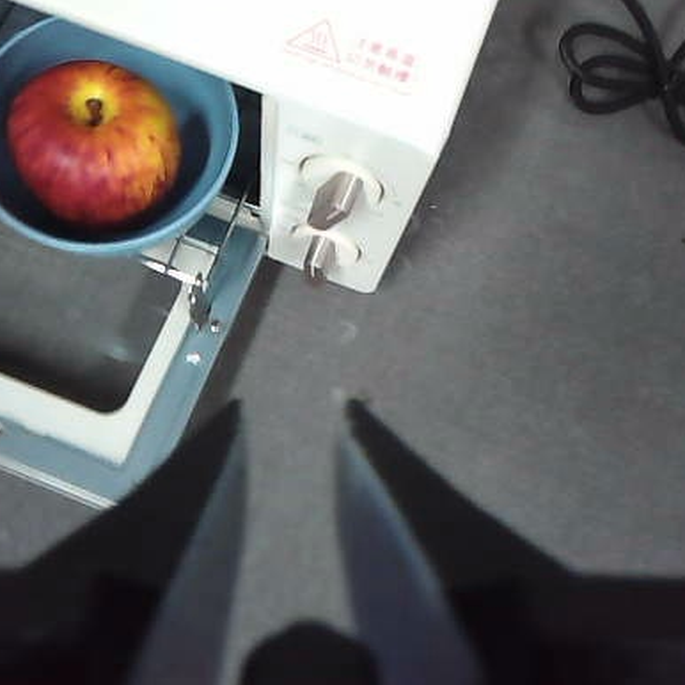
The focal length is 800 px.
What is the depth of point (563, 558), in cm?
43.4
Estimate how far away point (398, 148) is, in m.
0.290
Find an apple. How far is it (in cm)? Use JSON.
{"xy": [94, 142], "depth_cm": 33.2}
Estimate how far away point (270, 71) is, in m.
0.286
